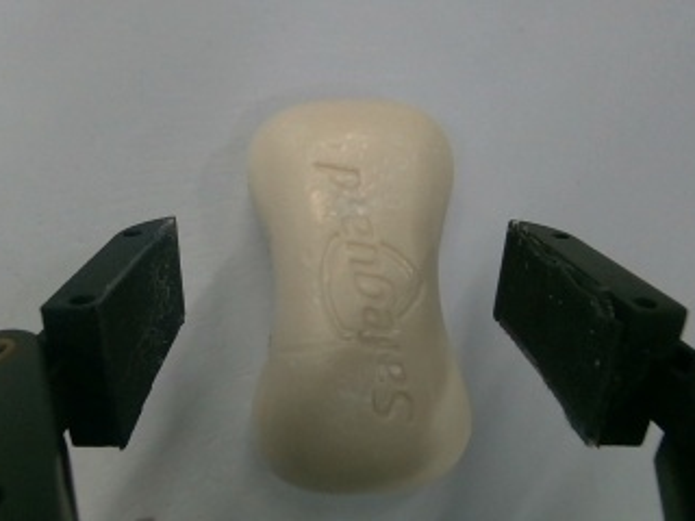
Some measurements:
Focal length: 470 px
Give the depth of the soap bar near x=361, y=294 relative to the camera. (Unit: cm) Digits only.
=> 10.4
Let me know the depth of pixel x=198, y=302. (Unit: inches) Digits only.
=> 5.1
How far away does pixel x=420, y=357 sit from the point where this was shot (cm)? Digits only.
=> 10.4
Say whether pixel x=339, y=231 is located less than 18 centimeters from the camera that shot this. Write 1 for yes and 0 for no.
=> 1
